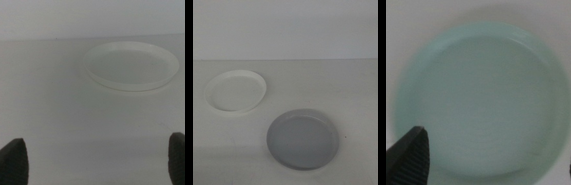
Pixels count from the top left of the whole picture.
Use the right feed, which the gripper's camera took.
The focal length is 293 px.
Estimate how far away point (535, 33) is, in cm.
32.9
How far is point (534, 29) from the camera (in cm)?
32.9
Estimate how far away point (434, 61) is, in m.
0.328
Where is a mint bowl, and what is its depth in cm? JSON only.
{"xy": [483, 102], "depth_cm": 31.7}
